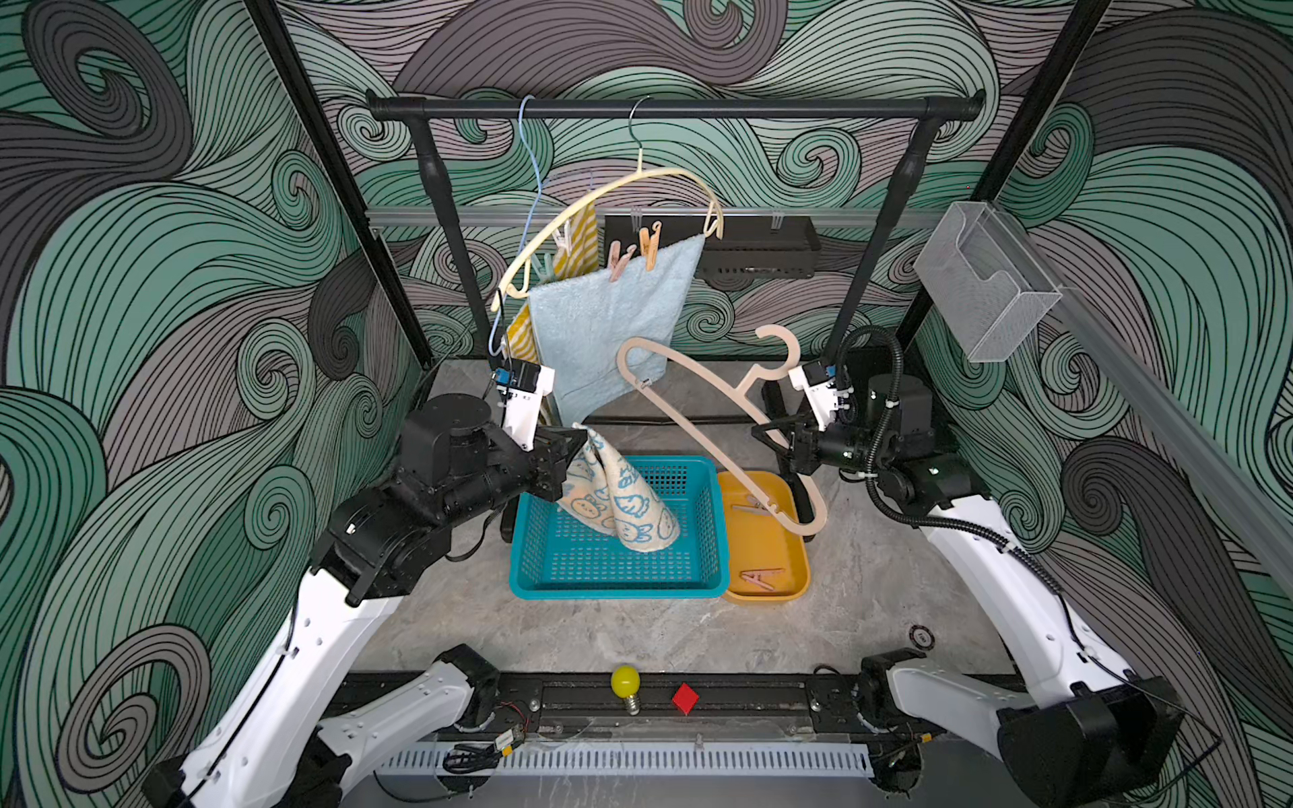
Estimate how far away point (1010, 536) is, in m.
0.47
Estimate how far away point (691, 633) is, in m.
0.82
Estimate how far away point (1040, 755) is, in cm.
40.7
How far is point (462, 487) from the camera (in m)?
0.45
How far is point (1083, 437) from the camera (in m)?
0.75
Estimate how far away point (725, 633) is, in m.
0.82
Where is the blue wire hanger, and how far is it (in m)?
(493, 331), 0.561 m
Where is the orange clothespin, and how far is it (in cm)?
(648, 245), 67.0 cm
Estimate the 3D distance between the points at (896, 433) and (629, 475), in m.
0.33
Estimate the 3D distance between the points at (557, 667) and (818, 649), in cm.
42.7
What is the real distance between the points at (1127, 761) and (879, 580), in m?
0.48
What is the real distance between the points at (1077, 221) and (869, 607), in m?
0.70
